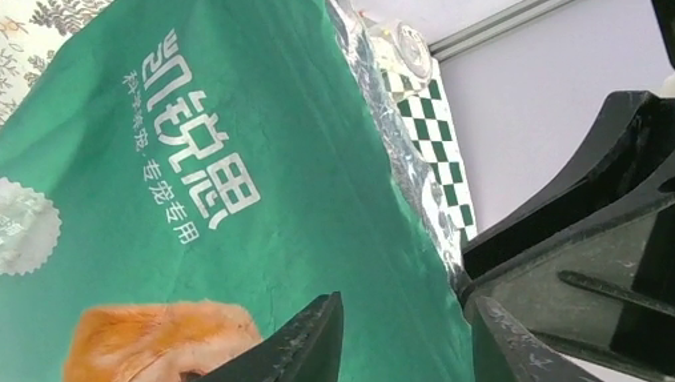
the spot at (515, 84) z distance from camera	963 mm
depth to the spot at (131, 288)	203 mm
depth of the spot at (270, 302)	191 mm
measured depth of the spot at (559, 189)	206 mm
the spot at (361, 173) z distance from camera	179 mm
